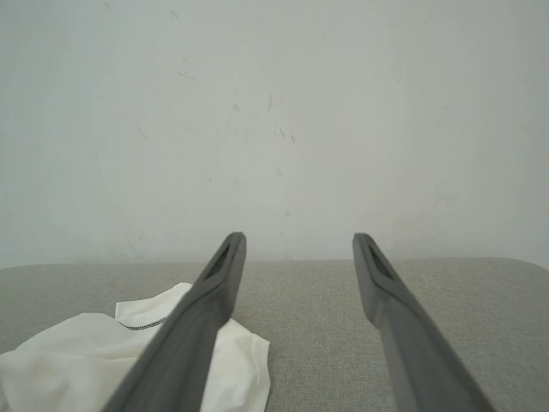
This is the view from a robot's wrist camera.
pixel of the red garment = no red garment in this image
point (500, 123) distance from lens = 18 inches
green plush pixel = no green plush in view
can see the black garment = no
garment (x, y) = (79, 361)
